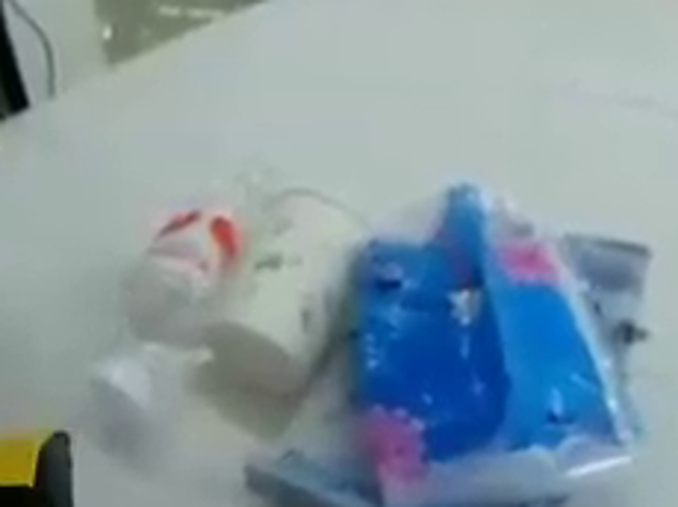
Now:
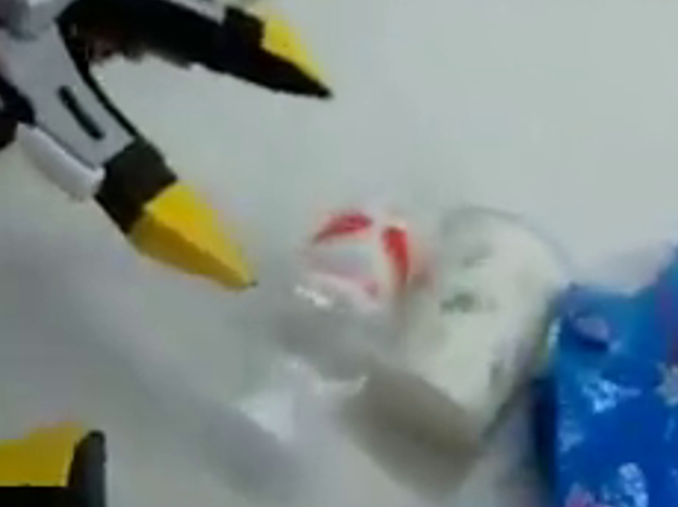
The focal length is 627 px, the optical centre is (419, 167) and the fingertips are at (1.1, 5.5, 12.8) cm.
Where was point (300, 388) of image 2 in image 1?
[156, 364]
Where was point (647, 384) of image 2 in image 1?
[439, 310]
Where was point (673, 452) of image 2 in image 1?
[470, 364]
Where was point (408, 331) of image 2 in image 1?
[228, 292]
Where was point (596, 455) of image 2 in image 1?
[398, 374]
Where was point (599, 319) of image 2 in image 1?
[395, 264]
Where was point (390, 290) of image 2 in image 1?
[217, 266]
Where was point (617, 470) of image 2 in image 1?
[417, 383]
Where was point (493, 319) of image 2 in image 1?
[299, 272]
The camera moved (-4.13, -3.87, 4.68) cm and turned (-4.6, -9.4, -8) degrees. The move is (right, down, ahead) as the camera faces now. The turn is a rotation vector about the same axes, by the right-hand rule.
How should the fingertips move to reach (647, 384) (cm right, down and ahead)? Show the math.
Match in image 1: (439, 310)
Lens distortion: too large to triangulate
Depth by eye ≈ 21.4 cm
Right of the camera ≈ 8.5 cm
Down from the camera ≈ 8.2 cm
From the fingertips = (right, down, depth) - fingertips = (8.5, 8.2, 21.4) - (1.1, 5.5, 12.8) = (7.4, 2.7, 8.6) cm
Between the fingers? no
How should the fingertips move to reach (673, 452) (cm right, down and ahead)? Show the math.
Match in image 1: (470, 364)
Lens distortion: too large to triangulate
Depth by eye ≈ 18.8 cm
Right of the camera ≈ 8.8 cm
Down from the camera ≈ 9.9 cm
From the fingertips = (right, down, depth) - fingertips = (8.8, 9.9, 18.8) - (1.1, 5.5, 12.8) = (7.7, 4.4, 6.0) cm
Between the fingers? no
